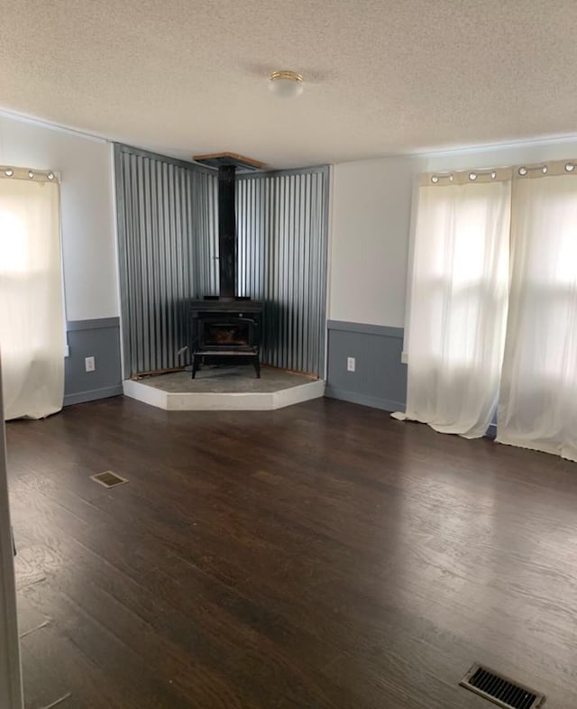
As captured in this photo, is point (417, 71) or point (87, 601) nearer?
point (87, 601)

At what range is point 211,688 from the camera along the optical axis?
5.30ft

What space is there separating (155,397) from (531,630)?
3422 millimetres

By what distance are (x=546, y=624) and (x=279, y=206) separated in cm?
432

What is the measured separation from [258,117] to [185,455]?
2.27 m

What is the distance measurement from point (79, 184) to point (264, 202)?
6.09ft

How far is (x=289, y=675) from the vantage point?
5.50 ft

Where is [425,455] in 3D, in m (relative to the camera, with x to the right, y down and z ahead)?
(0.95, 0.71, 3.64)

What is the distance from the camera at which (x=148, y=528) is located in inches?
100

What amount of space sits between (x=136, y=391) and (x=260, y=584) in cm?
299

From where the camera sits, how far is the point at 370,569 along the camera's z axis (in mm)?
2271

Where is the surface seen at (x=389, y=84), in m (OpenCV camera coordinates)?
(0.52, -1.41, 2.73)

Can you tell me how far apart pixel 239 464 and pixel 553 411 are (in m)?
2.25

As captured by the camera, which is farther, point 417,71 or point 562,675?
point 417,71

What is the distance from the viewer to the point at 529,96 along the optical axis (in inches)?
111

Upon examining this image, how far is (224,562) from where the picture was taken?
90.0 inches

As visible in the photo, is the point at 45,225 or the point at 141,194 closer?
the point at 45,225

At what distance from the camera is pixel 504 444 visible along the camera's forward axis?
3904mm

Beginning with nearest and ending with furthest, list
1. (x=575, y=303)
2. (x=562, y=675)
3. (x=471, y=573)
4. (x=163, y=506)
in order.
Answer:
(x=562, y=675)
(x=471, y=573)
(x=163, y=506)
(x=575, y=303)

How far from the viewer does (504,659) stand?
5.81ft

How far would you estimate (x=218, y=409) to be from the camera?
455 centimetres

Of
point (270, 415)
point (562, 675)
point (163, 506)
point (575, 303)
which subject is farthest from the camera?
point (270, 415)

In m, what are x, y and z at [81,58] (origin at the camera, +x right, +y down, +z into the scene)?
(-1.00, -1.42, 2.51)
